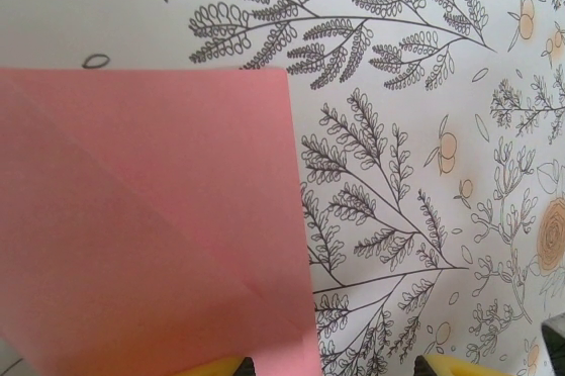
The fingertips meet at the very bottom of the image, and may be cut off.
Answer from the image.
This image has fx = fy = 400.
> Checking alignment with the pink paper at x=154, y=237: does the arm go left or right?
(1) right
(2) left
(2)
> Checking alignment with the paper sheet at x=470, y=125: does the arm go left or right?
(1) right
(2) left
(1)
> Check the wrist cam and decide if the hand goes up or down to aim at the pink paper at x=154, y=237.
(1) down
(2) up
(2)
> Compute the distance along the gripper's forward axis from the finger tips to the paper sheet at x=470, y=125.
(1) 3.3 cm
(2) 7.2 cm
(2)
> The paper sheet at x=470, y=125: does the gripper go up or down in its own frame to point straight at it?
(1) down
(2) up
(2)
